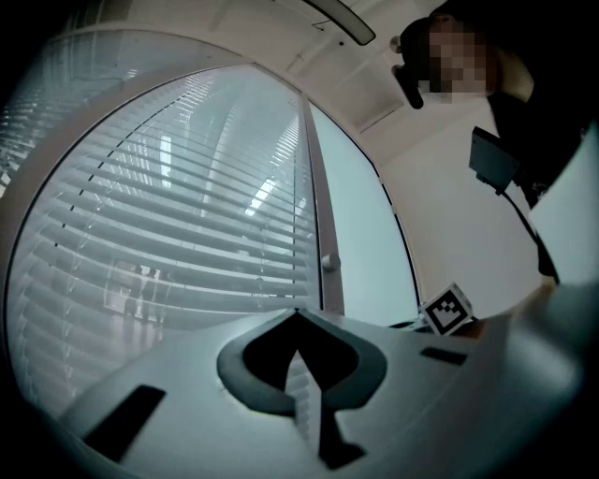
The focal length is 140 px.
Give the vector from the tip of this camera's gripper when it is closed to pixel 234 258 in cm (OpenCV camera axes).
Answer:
(-8.2, -3.1, 4.4)

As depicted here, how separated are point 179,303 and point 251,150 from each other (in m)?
0.268

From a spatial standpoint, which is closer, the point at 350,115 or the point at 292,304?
the point at 292,304

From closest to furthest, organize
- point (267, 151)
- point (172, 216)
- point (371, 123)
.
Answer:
point (172, 216), point (267, 151), point (371, 123)

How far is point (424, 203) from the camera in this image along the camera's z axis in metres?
1.018

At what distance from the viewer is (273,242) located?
0.628 ft

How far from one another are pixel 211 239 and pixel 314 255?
15.0 cm

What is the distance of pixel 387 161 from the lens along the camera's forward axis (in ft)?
4.593

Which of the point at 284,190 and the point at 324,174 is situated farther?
the point at 324,174

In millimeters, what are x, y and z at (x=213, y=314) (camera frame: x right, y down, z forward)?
(-90, 80, 126)

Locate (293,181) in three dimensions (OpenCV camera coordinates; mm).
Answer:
(-11, -118, 272)

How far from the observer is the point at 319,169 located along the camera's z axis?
0.339 meters

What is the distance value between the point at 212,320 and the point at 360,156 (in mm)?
1314

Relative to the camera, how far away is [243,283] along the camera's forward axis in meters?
0.147

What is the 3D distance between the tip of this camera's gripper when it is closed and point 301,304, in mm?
70

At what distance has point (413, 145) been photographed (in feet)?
3.867

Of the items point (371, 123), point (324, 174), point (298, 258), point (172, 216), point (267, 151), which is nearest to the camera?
point (172, 216)

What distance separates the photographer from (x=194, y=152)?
0.505 ft

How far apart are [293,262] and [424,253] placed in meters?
1.304

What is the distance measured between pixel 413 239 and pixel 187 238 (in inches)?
57.49

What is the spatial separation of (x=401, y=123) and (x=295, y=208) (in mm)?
2392

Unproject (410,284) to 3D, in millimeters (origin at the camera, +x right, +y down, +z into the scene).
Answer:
(680, 277, 708)

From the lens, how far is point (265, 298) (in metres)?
0.152

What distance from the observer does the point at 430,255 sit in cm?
90.9

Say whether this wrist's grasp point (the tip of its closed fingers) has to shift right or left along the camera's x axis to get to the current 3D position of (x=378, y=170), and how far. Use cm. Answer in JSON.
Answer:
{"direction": "right", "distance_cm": 77.7}

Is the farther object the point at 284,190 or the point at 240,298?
the point at 284,190

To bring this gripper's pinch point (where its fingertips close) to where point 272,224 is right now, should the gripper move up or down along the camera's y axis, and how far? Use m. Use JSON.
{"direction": "up", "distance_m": 0.075}
